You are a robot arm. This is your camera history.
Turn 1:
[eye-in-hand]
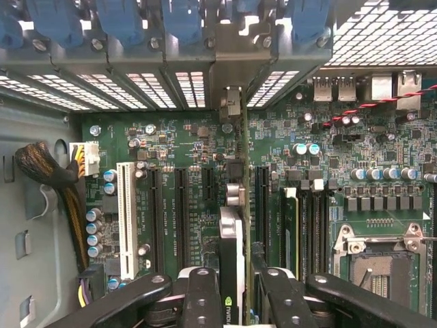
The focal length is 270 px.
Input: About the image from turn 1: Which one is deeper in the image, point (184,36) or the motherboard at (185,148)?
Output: Probably the motherboard at (185,148).
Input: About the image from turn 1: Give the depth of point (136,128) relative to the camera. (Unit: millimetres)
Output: Somewhere near 205 mm.
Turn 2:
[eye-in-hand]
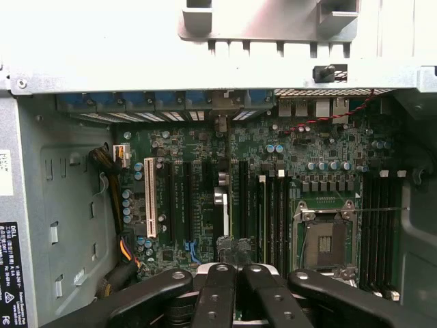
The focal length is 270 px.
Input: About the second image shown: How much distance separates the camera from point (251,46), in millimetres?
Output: I'd estimate 307 mm.
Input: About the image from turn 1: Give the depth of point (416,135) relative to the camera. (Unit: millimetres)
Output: That's 210 mm.
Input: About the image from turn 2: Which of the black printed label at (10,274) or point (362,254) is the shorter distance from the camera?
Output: The black printed label at (10,274).
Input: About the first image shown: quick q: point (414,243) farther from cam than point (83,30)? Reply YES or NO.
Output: YES
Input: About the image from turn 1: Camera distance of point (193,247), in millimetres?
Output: I'd say 209 mm.
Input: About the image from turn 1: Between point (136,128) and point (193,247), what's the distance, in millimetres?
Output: 102 mm
